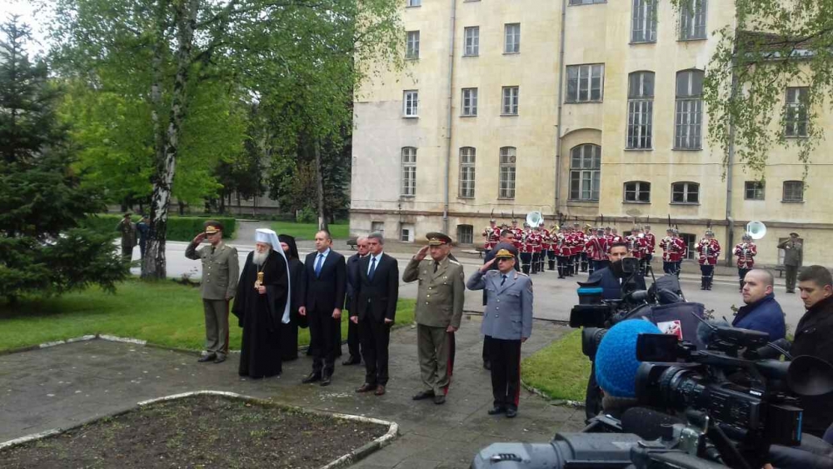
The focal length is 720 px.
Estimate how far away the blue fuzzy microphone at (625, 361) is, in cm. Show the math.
Opposite edges: (638, 318), (607, 394)
True span parallel to the image plane ≈ 36.0 cm
Span in pixels = √((638 − 607)² + (394 − 318)²) = 82 px
Depth = focal length × true span ÷ span in pixels = 720 × 36.0 ÷ 82 = 316.1 cm
